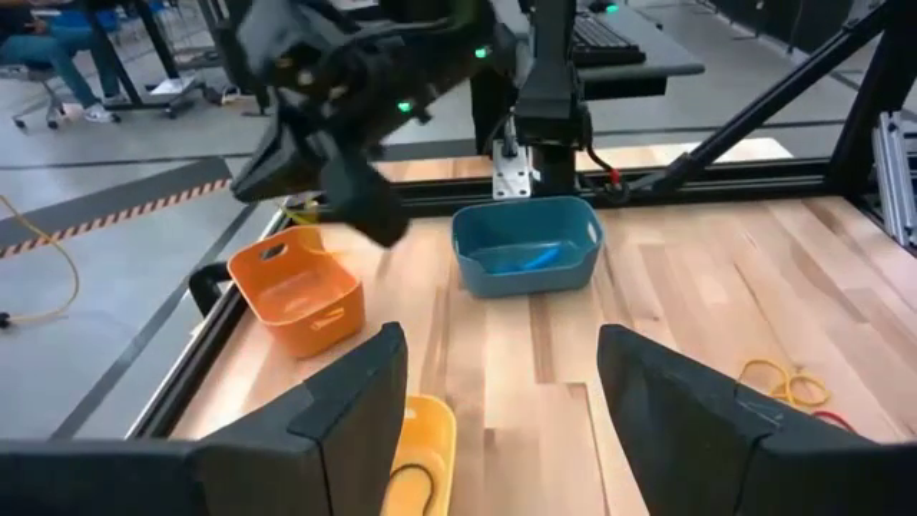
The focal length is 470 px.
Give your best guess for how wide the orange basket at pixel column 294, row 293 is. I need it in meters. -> 0.104 m
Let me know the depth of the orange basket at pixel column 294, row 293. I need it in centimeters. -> 52.9 cm
